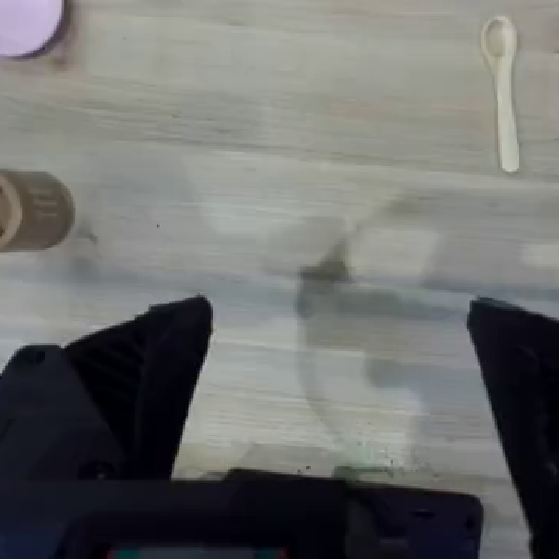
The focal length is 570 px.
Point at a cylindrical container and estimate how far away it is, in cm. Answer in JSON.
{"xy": [5, 208], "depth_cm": 41.4}
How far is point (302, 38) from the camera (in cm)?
41.3
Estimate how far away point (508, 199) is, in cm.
41.9
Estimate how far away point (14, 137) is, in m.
0.427
